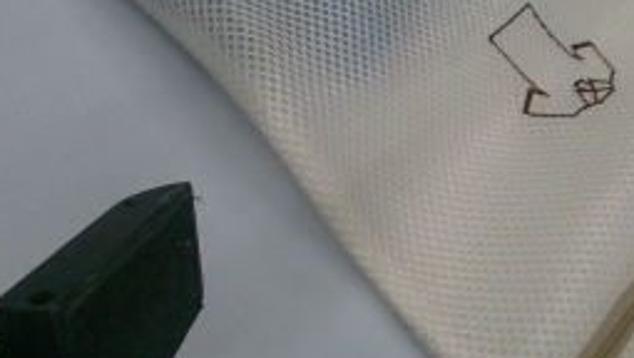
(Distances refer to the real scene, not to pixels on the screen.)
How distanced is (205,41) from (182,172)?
0.179 ft

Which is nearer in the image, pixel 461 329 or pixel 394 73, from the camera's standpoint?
pixel 461 329

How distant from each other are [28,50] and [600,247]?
0.855ft

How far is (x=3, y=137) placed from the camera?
0.768ft

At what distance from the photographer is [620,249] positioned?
20.4 cm

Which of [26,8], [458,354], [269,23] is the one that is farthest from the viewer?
[26,8]

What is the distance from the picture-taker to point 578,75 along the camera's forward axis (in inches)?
9.78

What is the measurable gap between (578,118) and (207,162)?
0.166 m

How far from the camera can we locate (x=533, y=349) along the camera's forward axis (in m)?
0.189

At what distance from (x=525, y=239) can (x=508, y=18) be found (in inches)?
4.55

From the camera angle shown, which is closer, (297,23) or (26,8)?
(297,23)

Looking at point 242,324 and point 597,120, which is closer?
point 242,324

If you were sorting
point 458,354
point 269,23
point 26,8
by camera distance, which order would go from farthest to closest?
point 26,8, point 269,23, point 458,354

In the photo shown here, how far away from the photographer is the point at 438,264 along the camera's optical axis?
0.669 ft

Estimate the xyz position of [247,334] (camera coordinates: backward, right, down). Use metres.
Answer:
(-0.196, -0.024, 0.055)

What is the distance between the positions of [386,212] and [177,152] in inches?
3.55

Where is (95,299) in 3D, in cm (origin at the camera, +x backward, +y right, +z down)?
(-6.9, -2.7, 1.5)

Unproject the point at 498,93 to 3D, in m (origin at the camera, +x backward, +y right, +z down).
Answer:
(-0.240, 0.084, -0.040)

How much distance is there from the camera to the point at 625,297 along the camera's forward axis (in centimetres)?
19.6

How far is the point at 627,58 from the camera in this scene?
25.5 centimetres

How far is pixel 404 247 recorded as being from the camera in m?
0.206

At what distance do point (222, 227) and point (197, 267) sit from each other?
0.118 metres

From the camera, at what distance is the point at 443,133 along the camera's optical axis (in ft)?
0.750
